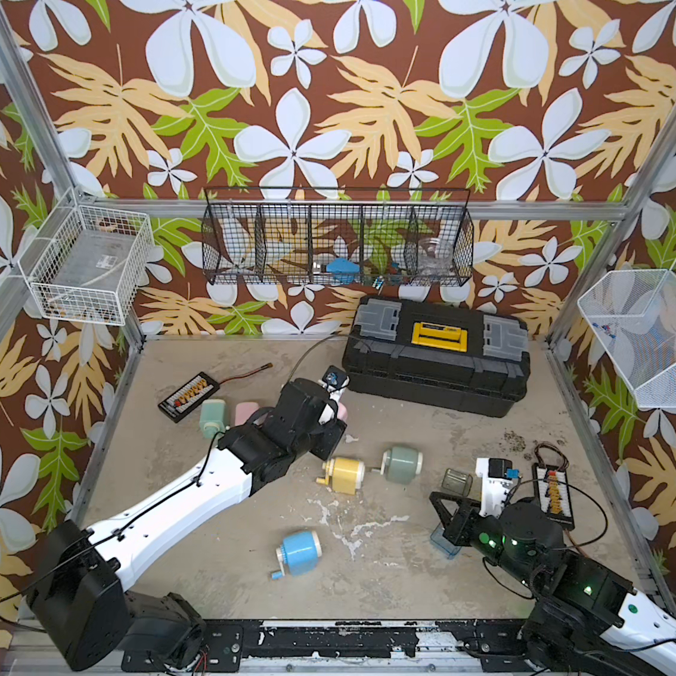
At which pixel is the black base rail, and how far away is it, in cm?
(228, 644), 75.8 cm
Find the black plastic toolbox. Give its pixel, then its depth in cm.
(470, 357), 94.6 cm
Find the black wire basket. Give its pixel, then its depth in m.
(292, 235), 1.000 m
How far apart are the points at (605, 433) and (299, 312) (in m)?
0.827
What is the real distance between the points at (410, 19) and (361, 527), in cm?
90.4
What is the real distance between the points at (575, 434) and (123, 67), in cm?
119.9
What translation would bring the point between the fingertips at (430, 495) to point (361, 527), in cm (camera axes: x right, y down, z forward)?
-10.8, 10.1, 13.7
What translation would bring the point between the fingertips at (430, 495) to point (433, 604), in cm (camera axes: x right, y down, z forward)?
1.8, 21.5, 5.3
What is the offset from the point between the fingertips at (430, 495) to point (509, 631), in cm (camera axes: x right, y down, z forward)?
14.5, 24.6, 1.8
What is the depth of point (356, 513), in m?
0.911
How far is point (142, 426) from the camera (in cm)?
102.8
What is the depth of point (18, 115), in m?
0.789
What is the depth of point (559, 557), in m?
0.575
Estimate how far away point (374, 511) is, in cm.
91.8
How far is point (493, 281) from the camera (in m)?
1.123
